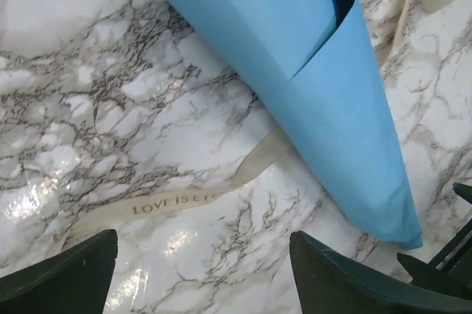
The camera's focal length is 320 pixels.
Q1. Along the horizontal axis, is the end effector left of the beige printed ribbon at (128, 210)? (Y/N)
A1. N

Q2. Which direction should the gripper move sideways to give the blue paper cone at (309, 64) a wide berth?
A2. left

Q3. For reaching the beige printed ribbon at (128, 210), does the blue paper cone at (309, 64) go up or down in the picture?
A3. down

